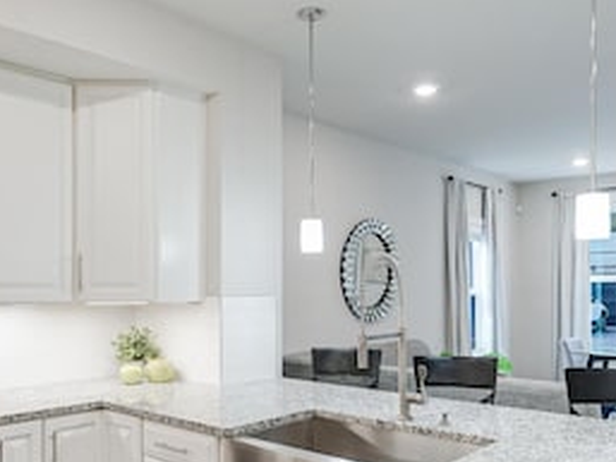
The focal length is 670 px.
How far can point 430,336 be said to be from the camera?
271 inches

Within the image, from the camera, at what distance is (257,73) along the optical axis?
3777mm

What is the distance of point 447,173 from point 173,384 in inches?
188

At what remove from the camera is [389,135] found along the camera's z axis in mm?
6190

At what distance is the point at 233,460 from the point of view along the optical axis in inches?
92.6

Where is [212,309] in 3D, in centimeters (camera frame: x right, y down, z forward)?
(-52, 43, 345)

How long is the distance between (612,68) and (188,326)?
299 cm

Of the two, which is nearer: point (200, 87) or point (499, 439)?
point (499, 439)

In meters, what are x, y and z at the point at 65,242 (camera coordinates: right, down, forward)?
(-1.18, 0.06, 3.12)

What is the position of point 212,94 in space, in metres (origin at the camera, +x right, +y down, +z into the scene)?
(-0.52, -0.70, 3.55)

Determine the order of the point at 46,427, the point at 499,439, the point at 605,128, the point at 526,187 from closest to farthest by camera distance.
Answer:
the point at 499,439 → the point at 46,427 → the point at 605,128 → the point at 526,187

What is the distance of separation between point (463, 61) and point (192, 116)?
1.69 meters

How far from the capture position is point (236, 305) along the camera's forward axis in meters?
3.51

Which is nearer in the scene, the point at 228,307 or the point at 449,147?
the point at 228,307

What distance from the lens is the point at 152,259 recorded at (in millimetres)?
3172

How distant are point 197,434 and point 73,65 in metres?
1.77

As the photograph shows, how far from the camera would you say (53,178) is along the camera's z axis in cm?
311

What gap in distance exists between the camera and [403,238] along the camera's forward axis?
658 centimetres

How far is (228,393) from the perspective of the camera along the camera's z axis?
3120 millimetres

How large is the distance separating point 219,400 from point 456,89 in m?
2.86

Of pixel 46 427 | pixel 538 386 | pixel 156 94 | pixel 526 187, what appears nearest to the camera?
pixel 46 427

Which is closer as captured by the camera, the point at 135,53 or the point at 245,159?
the point at 135,53

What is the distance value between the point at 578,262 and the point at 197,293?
6254 mm
